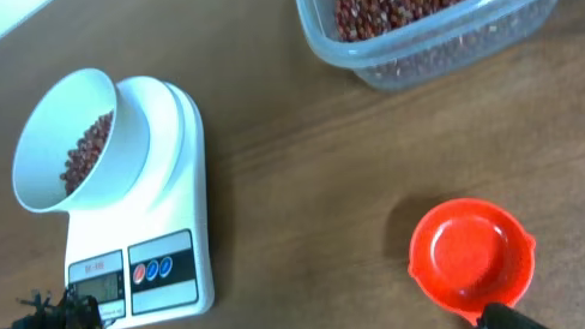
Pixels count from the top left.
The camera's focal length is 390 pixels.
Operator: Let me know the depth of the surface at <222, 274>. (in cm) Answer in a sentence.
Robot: From where the picture was taken, the surface at <222, 274> is about 29.6 cm away.
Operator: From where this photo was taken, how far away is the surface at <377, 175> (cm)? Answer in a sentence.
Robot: The surface at <377, 175> has a depth from the camera of 26.6 cm.
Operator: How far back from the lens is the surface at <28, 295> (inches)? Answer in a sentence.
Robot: The surface at <28, 295> sits 15.5 in from the camera.
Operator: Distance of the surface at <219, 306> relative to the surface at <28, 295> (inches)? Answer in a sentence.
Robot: Between the surface at <28, 295> and the surface at <219, 306>, the distance is 9.6 in.
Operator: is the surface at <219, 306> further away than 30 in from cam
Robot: No.
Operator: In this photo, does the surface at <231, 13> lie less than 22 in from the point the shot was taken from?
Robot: Yes.
